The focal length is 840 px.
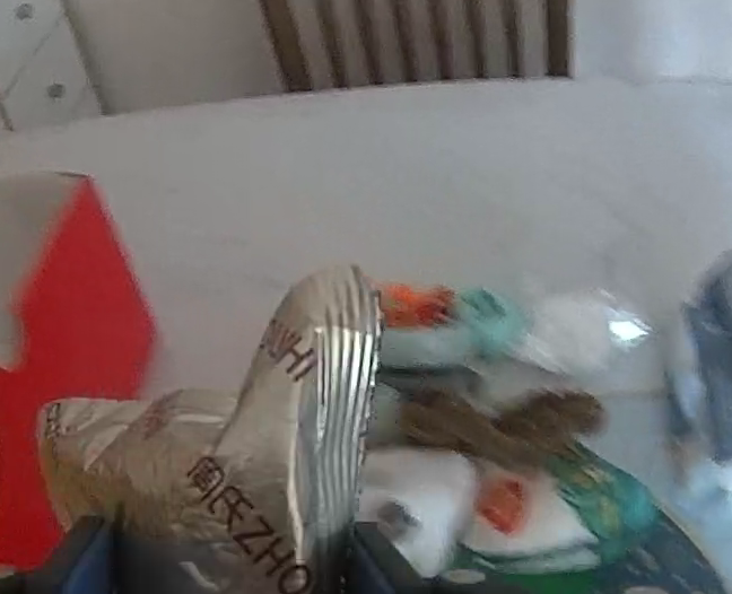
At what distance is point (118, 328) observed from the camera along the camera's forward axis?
39.9cm

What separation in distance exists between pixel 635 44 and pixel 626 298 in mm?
994

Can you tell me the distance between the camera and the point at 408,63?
1247mm

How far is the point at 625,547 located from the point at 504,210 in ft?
0.805

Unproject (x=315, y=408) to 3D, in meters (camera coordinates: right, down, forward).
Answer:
(-0.008, 0.017, 0.129)

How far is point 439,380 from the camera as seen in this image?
36.5cm

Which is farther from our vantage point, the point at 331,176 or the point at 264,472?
the point at 331,176

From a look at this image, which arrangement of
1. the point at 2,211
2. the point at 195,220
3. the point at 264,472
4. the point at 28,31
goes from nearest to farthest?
the point at 264,472 < the point at 2,211 < the point at 195,220 < the point at 28,31

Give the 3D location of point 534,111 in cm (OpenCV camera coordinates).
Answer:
(11.9, -12.9, 57.0)

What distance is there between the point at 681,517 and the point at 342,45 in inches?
40.06

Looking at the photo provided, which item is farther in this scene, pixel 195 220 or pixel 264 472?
pixel 195 220

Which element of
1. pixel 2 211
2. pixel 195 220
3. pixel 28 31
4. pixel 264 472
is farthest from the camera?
pixel 28 31

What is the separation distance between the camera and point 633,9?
4.065ft

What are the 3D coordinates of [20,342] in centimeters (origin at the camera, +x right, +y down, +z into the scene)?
(-13.6, 1.7, 31.3)

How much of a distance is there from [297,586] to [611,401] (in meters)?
0.288

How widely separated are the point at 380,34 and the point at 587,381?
934mm

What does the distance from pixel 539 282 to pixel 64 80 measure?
3.299 feet

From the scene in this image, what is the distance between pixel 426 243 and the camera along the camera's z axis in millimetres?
481

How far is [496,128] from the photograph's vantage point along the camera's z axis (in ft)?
1.837

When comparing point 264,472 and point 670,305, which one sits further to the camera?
point 670,305

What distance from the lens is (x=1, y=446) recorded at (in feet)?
0.949

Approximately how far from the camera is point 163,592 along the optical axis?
0.124 metres

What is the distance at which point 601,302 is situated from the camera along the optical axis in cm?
40.2
